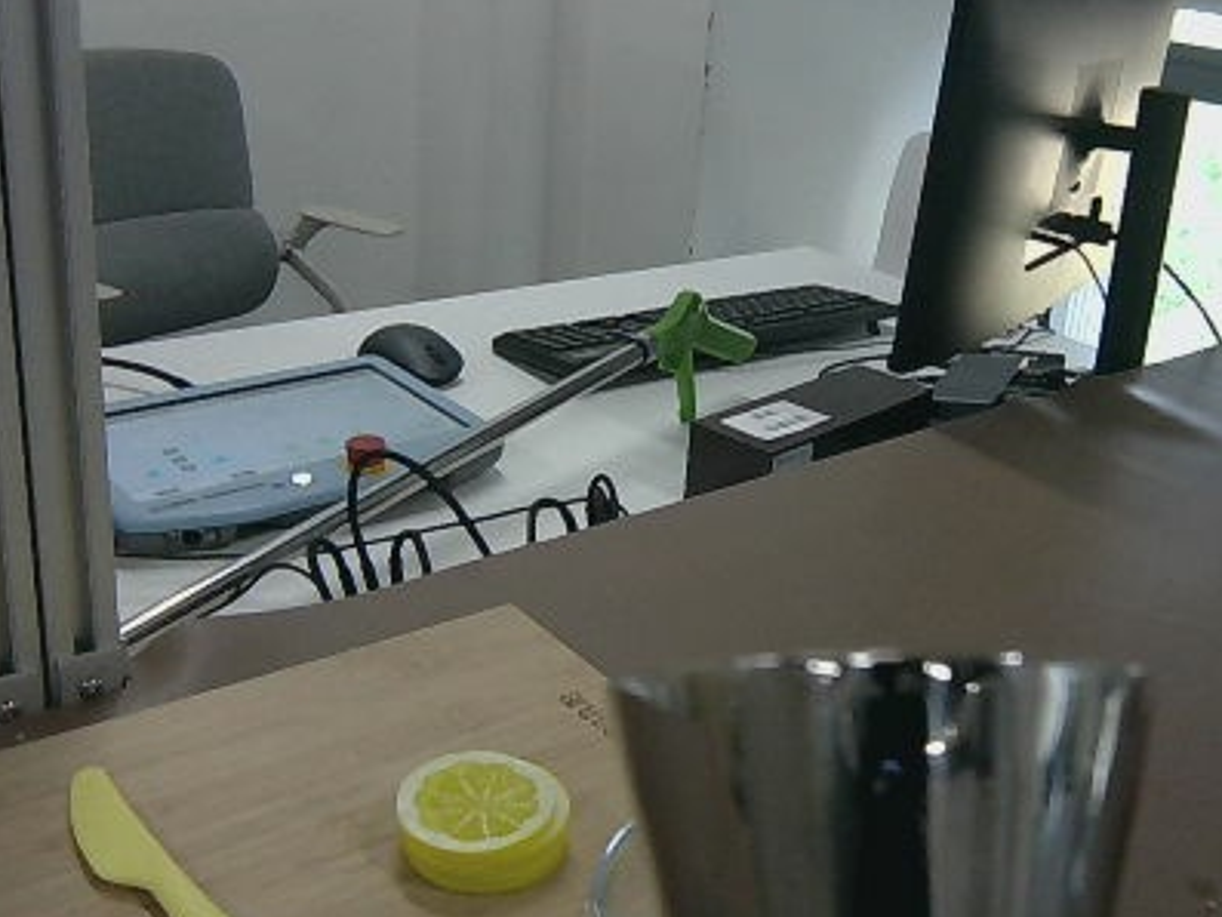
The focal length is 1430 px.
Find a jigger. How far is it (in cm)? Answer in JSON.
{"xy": [888, 835], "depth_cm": 13.1}
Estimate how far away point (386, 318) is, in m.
1.490
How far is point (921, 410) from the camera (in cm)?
120.3
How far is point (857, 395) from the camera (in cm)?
119.1
